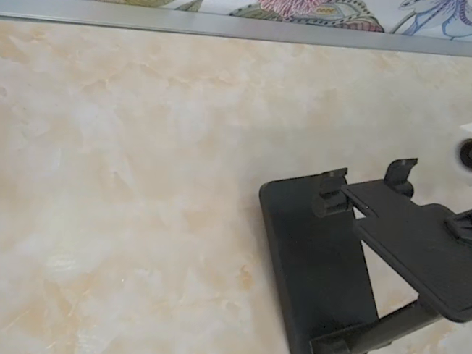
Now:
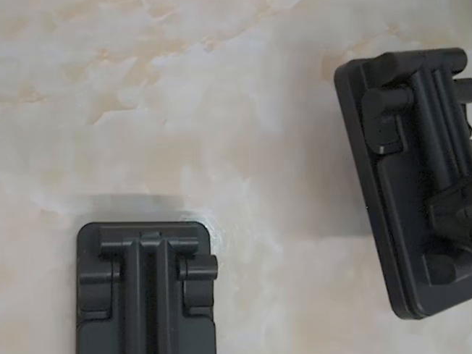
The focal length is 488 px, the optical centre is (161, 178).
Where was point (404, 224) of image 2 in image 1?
moved
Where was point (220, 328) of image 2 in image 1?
out of view
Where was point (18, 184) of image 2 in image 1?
out of view
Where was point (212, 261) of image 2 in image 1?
out of view
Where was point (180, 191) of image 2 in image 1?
out of view
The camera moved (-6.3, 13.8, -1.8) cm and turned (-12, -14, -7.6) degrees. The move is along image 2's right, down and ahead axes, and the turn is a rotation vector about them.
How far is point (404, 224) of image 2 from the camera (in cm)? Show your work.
Same point in image 1: it moved, so can't triangulate
Estimated depth ≈ 21.6 cm
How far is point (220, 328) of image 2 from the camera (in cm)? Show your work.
Same point in image 1: out of view, so can't triangulate
Estimated depth ≈ 25.9 cm
